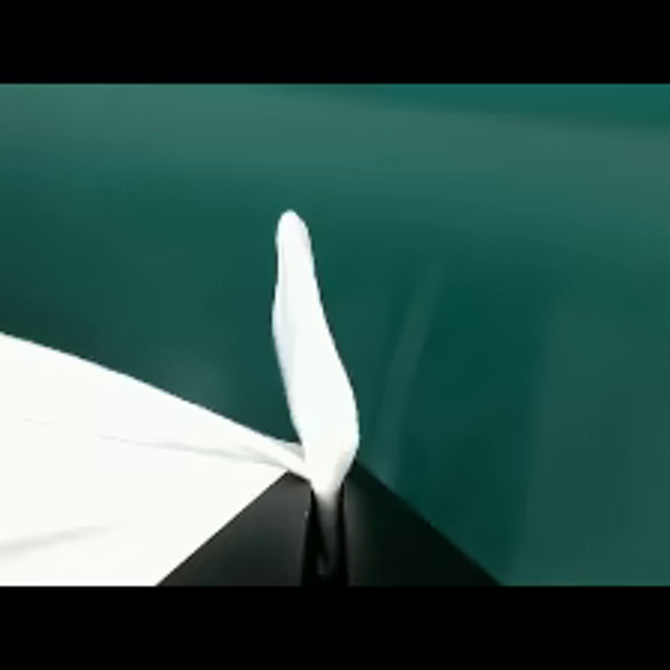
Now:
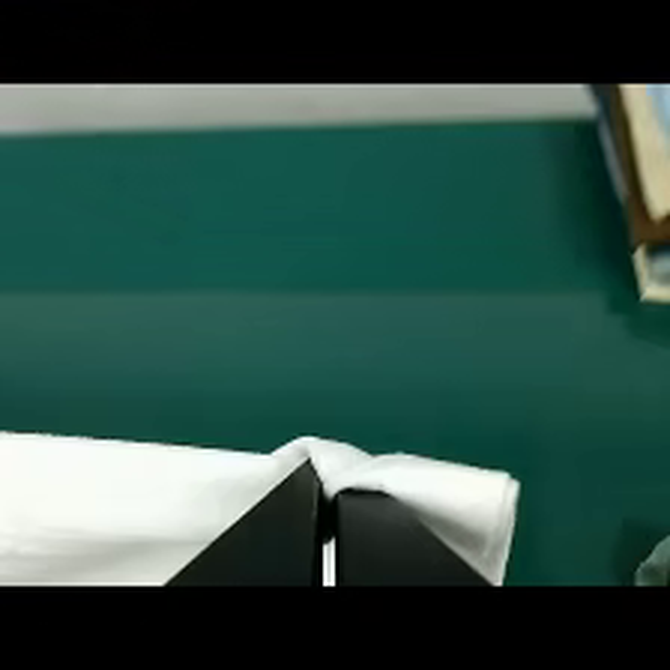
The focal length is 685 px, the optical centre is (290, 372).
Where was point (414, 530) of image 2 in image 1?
on the gripper
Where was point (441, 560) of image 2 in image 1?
on the gripper
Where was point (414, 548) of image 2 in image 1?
on the gripper
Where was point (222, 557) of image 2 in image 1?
on the gripper
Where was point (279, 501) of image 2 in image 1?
on the gripper
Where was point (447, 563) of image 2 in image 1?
on the gripper
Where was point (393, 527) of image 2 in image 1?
on the gripper
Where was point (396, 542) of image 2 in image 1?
on the gripper
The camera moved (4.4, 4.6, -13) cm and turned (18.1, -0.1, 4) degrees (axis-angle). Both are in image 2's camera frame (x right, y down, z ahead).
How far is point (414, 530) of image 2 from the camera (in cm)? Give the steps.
Match in image 1: it moves with the camera, so can't triangulate
Depth ≈ 12.0 cm
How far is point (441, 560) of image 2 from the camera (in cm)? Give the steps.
Match in image 1: it moves with the camera, so can't triangulate
Depth ≈ 10.9 cm
